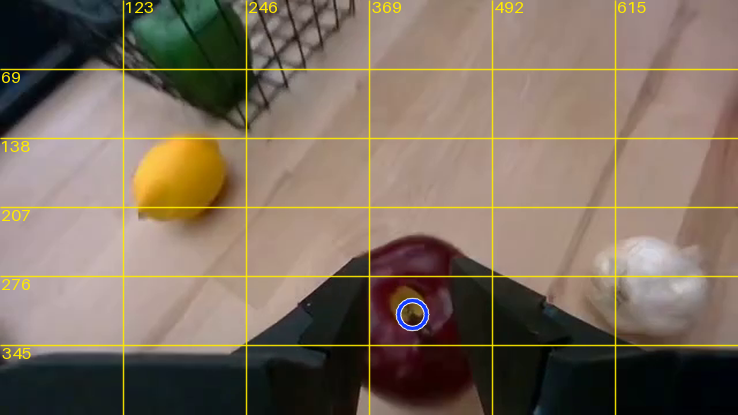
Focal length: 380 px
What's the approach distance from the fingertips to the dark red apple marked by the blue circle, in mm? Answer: about 21 millimeters
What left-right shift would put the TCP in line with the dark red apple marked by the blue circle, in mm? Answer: right 5 millimeters
